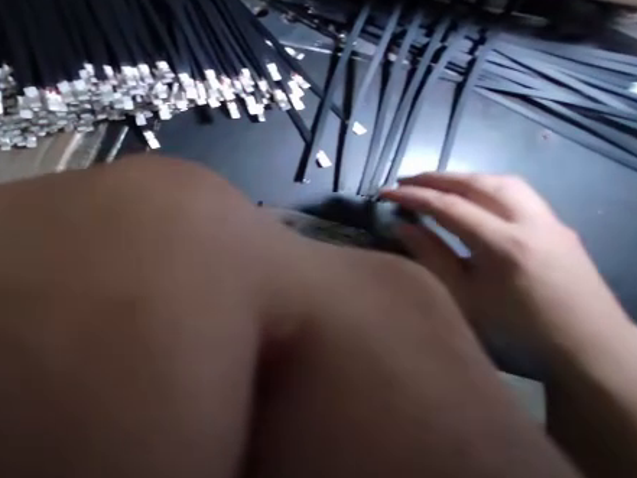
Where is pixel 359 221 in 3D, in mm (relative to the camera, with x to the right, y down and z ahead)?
(25, -19, 356)

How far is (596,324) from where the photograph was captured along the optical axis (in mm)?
274

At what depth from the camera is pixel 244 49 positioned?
31.2 cm

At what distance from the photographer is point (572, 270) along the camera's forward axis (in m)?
0.267

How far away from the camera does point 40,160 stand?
0.920 ft

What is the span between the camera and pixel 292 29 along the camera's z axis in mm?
350

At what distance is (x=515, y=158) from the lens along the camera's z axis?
0.396 m

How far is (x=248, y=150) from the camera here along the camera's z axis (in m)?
0.334

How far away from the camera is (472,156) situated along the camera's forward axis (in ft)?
1.269

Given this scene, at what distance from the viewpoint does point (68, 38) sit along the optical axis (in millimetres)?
223
